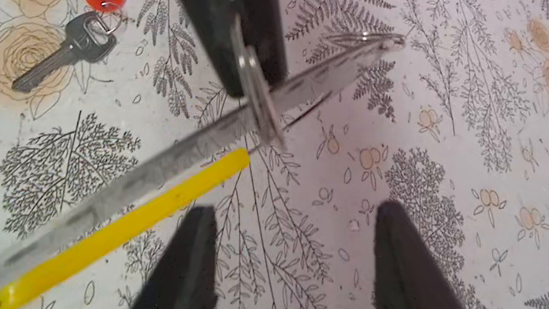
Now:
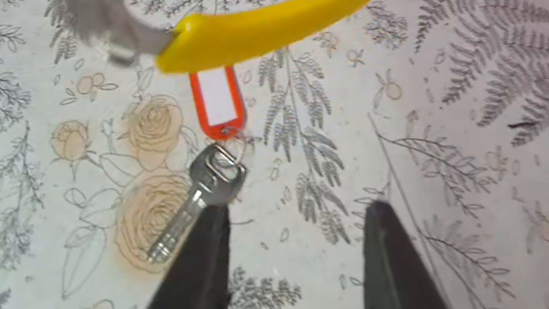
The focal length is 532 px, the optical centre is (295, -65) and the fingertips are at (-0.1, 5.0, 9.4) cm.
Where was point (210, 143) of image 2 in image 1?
[88, 11]
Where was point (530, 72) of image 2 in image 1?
[352, 36]
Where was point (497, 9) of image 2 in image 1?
out of view
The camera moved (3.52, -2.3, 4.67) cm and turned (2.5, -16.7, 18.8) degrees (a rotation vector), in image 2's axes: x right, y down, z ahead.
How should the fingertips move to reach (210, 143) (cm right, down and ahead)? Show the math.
Match in image 1: (88, 11)
Lens distortion: small, but non-square pixels can throw off triangulation
Depth by eye ≈ 25.8 cm
Right of the camera ≈ -4.1 cm
Down from the camera ≈ 9.5 cm
From the fingertips = (right, down, depth) - fingertips = (-4.1, 9.5, 25.8) - (-0.1, 5.0, 9.4) = (-4.0, 4.5, 16.4) cm
If I closed now, would that point be between the fingertips? no
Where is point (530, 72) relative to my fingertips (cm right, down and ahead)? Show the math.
Match in image 1: (352, 36)
Lens distortion: small
With the camera's turn undone = (352, 36) rotated by (-2.5, 16.7, -18.8) degrees = (555, 17)
Parallax in y = 17 - 72 = -55 px
Pixels from centre = 17 - (-65) = 82 px
Depth = (focal length · move down - pixels from centre · move ahead) / parallax = (532 · (-2.3) - 82 · 4.67) / (-55) = (-1223.6 - 382.94) / (-55) = -1606.54 / (-55) = 29.2 cm
Right of the camera ≈ 12.9 cm
Down from the camera ≈ 7.1 cm
From the fingertips = (right, down, depth) - fingertips = (12.9, 7.1, 29.2) - (-0.1, 5.0, 9.4) = (13.0, 2.1, 19.8) cm
If I closed now, would that point be between the fingertips? no
